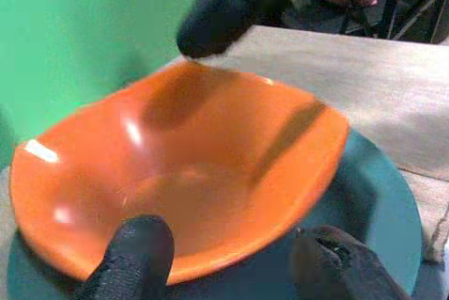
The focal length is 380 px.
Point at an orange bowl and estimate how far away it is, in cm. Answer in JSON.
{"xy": [227, 153], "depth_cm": 28.1}
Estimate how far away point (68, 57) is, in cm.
35.5
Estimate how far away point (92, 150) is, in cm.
27.4
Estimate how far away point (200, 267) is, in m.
0.168
